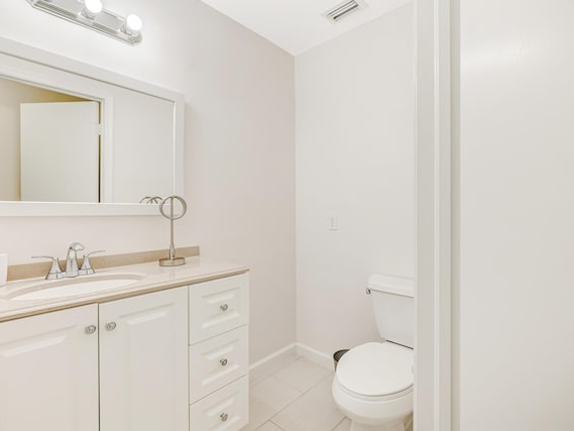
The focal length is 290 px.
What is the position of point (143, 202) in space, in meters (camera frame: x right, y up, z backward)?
(-0.74, 0.07, -1.50)

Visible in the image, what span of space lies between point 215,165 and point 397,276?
1330mm

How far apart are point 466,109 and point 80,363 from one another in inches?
48.8

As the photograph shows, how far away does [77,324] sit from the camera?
2.99ft

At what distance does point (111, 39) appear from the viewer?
4.58 ft

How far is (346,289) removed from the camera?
2.03 meters

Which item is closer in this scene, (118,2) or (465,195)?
(465,195)

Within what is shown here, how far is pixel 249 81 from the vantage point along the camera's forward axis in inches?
79.1

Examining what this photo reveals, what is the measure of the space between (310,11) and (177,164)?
126cm

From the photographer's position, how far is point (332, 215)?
2.11 meters

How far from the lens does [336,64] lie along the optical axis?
6.82 ft

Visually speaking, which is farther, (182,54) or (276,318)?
(276,318)

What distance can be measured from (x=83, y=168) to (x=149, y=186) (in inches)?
11.4

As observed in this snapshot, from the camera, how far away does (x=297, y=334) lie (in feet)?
7.67

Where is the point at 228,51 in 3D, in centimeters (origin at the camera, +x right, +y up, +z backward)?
(-38, 106, -188)

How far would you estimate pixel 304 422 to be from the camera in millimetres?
1567

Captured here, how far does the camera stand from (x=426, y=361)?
22.6 inches

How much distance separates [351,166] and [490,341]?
164 centimetres

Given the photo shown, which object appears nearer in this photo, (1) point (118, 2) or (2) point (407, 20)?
(1) point (118, 2)

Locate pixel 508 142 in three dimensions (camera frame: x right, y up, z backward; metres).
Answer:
(0.34, 0.11, -0.44)

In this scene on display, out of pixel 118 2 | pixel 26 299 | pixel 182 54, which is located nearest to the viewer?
pixel 26 299

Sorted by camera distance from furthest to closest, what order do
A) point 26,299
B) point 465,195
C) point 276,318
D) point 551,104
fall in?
1. point 276,318
2. point 26,299
3. point 465,195
4. point 551,104

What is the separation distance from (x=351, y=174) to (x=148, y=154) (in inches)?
50.1
